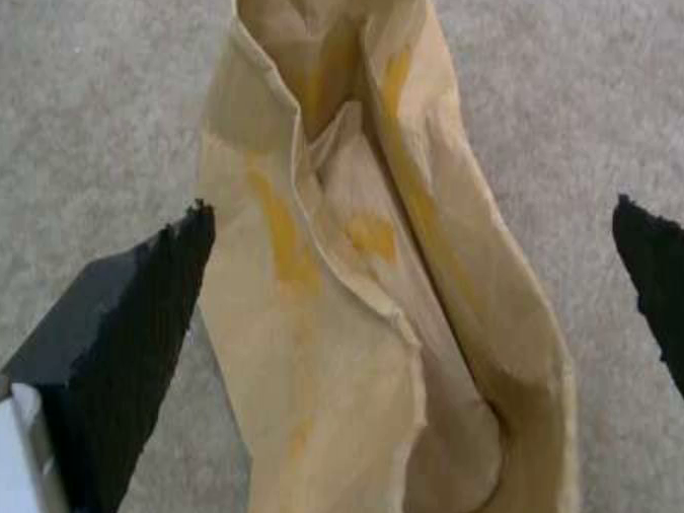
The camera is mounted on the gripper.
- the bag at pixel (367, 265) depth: 7in.
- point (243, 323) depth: 8in.
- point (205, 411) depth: 8in.
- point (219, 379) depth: 8in.
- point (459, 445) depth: 7in.
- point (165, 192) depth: 9in.
